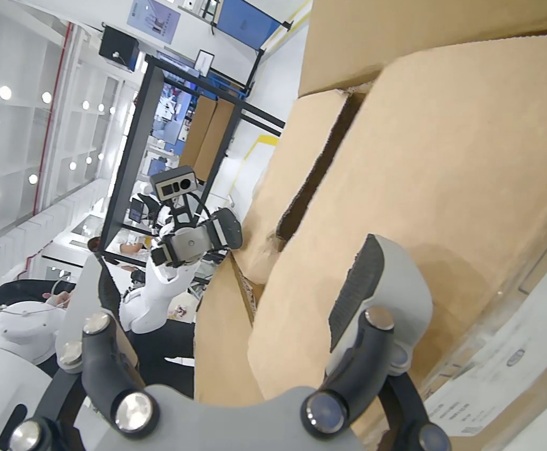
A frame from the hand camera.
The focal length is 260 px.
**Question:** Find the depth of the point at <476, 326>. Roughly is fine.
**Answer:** About 11cm

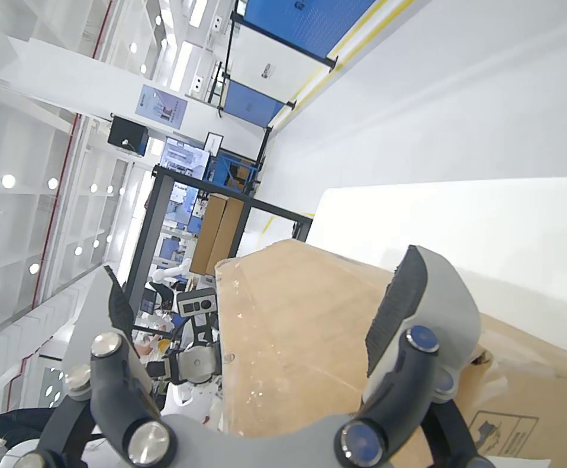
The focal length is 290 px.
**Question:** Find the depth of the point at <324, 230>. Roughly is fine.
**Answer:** About 71cm

